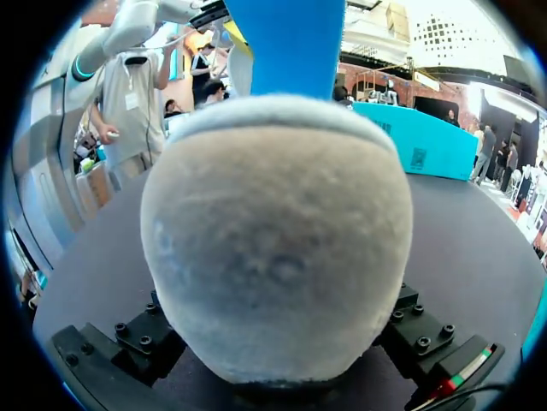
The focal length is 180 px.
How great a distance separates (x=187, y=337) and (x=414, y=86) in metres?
7.15

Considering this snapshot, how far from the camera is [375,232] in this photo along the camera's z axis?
0.129 ft

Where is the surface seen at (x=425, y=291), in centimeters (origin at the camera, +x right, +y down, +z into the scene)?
(12.0, 7.0, 10.8)

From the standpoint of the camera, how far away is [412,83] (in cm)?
377.2

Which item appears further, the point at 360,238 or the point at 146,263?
the point at 146,263

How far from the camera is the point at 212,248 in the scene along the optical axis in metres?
0.04

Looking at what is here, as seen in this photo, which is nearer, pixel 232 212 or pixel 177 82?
pixel 232 212

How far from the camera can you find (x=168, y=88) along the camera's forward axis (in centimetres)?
235.5

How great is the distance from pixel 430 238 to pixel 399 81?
266.50 inches

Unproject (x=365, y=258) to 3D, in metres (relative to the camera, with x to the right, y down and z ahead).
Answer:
(0.019, 0.011, 0.039)

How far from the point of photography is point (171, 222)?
0.04 meters

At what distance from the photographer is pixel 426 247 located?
150 mm

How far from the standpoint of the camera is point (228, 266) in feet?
0.12

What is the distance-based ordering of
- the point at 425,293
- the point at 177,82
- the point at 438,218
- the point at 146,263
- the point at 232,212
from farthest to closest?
the point at 177,82 → the point at 438,218 → the point at 146,263 → the point at 425,293 → the point at 232,212

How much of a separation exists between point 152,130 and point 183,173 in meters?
0.99

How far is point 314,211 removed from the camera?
1.46 inches

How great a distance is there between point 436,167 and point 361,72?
245.50 inches

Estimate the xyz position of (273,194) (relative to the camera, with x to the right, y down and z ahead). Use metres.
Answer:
(-0.002, -0.003, 0.036)

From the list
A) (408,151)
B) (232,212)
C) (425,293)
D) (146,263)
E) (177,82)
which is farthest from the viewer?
(177,82)

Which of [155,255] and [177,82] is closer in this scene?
[155,255]

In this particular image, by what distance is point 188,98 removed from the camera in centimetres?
281.0

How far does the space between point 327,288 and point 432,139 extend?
425 mm

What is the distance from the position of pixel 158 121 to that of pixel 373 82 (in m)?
6.23
